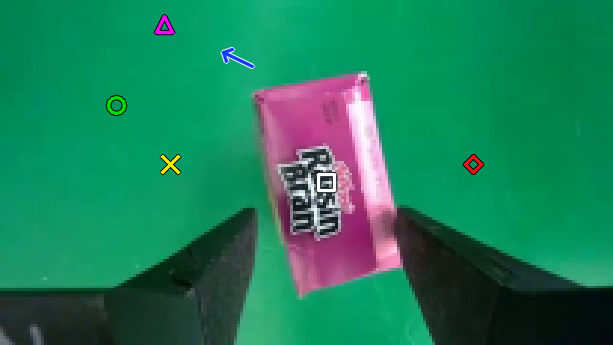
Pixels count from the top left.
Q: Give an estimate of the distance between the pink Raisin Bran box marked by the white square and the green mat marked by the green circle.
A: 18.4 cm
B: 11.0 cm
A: A
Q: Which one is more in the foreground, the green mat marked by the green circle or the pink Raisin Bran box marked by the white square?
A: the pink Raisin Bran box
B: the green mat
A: A
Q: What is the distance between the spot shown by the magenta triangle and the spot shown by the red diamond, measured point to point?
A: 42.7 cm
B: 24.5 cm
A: B
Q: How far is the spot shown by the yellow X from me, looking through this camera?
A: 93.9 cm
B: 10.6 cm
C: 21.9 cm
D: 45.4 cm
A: C
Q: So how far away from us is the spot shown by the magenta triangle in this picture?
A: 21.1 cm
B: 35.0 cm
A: A
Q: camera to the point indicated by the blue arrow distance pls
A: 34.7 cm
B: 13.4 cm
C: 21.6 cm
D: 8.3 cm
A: C
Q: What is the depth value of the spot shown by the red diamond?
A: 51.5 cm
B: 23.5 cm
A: B
